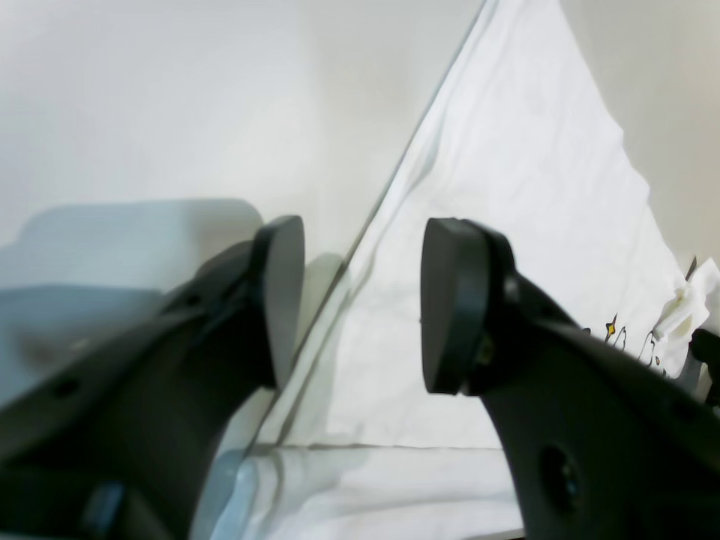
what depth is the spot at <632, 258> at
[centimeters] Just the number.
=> 36.5
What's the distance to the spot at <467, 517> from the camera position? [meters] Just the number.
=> 0.274
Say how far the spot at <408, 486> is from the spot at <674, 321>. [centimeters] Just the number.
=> 42.5
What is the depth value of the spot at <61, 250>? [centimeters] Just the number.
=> 11.9
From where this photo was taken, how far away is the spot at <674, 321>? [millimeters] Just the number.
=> 468
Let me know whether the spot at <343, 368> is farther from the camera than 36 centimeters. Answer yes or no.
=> No
